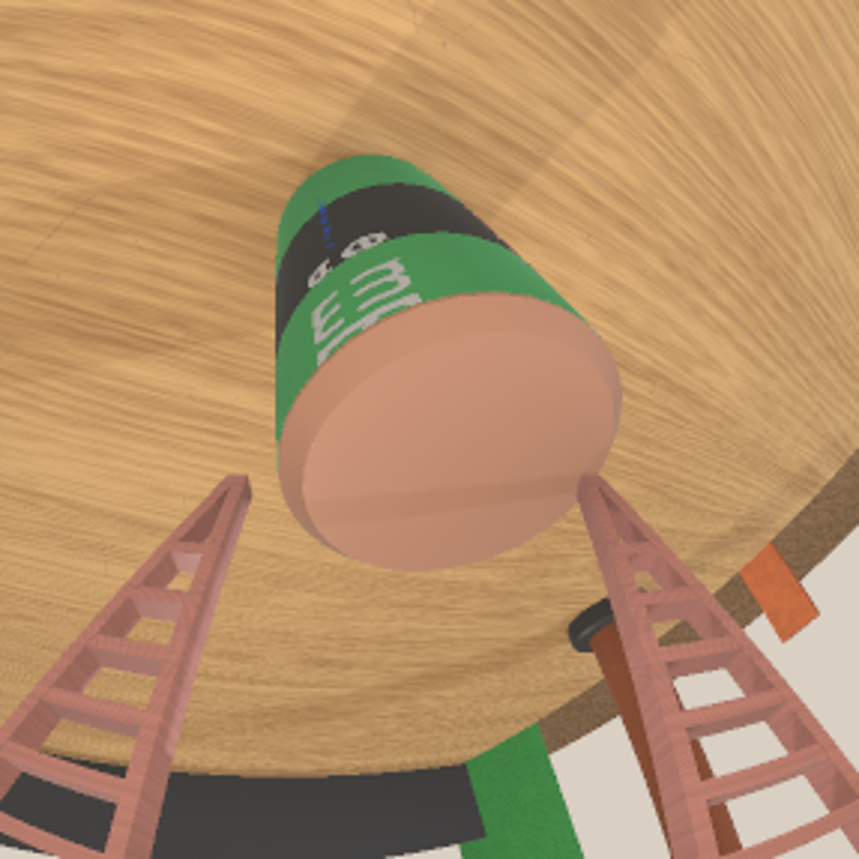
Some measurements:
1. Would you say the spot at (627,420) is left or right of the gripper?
Right
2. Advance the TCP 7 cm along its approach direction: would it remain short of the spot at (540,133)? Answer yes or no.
Yes
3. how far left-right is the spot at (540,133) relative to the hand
Right: 4.6 cm
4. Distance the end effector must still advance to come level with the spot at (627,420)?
~15.7 cm
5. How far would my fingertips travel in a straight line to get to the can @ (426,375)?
~3.2 cm
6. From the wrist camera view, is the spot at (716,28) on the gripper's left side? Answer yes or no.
No
